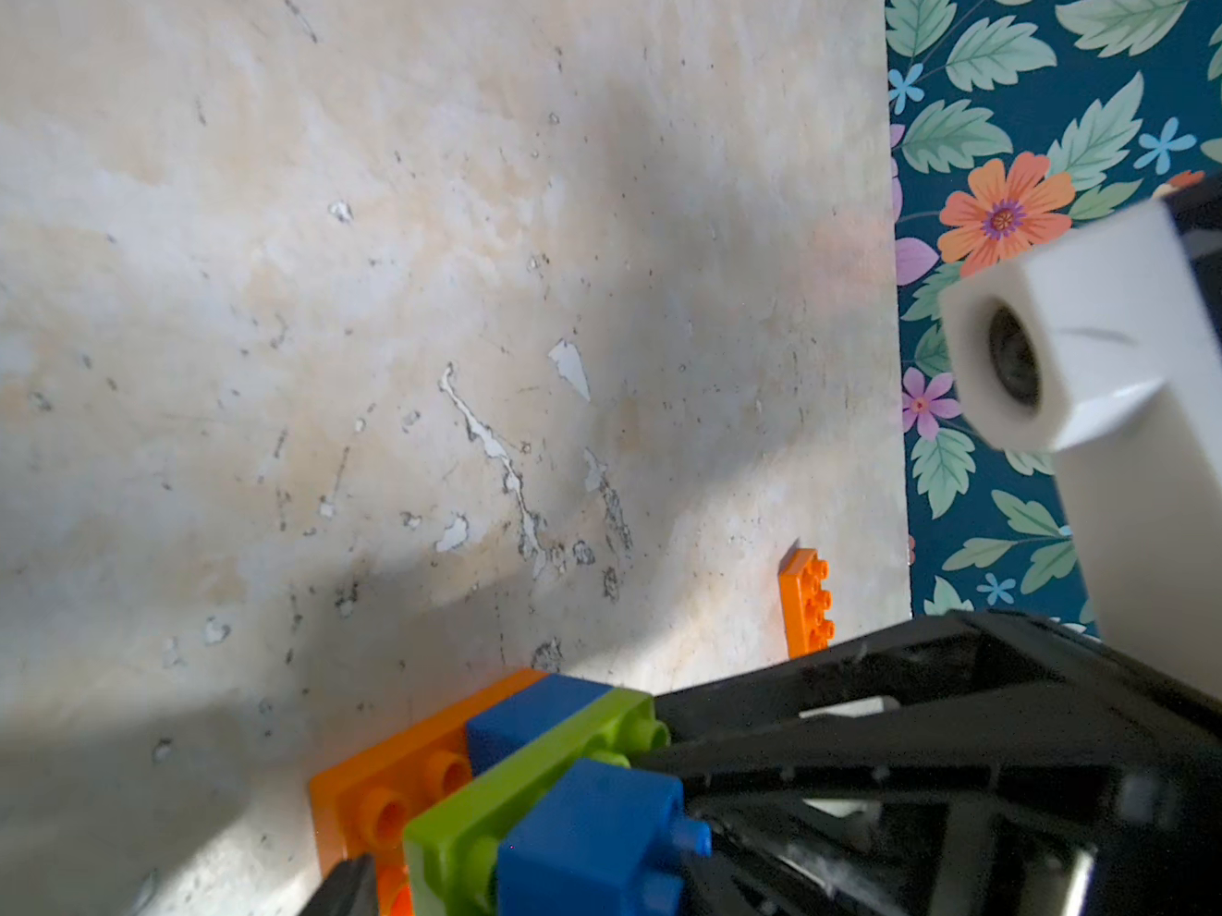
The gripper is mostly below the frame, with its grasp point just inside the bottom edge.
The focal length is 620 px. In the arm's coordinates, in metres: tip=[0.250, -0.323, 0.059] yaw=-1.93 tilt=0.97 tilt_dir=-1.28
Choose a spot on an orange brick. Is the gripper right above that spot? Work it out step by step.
Orange brick: pixel (390, 794)
Spot straight below the gripper: (531, 887)
Gap right in the image ≈ -0.002 m
Gap up in the image ≈ 0.007 m
Image right, in the arm's axes = (cos(yaw), sin(yaw)) = (cos(-1.93), sin(-1.93)) = (-0.352, -0.936)
Image up, in the arm's axes = (-sin(yaw), cos(yaw)) = (0.936, -0.352)
Move = gap right × image right + gap up × image up = -0.002 × (-0.352, -0.936) + 0.007 × (0.936, -0.352) = (0.007, -0.001) m
New position = tip + move = (0.250, -0.323) + (0.007, -0.001) = (0.257, -0.324) m
Distance to move = √(0.007² + (-0.001)²) = 0.007 m
Lined up (within 0.02 m)? 0.007 < 0.02, so yes
